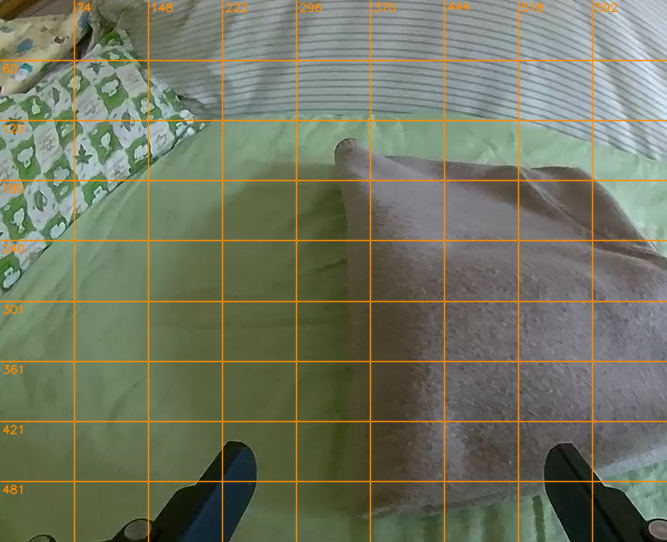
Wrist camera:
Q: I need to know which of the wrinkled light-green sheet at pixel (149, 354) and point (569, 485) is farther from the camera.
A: the wrinkled light-green sheet at pixel (149, 354)
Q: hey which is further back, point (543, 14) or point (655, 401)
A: point (543, 14)
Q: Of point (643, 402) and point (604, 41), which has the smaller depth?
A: point (643, 402)
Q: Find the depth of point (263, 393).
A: 230 mm
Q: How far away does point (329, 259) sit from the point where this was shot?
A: 326 mm
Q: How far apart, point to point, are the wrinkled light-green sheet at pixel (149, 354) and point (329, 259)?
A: 159 mm
